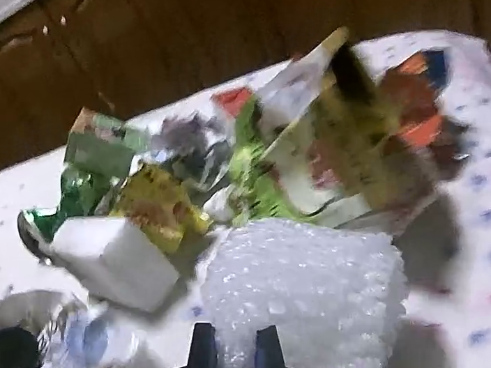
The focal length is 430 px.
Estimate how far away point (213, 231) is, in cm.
27.8
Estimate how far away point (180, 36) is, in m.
1.428
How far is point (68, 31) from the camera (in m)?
1.295
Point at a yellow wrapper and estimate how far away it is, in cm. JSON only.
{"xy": [152, 198], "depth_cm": 25.5}
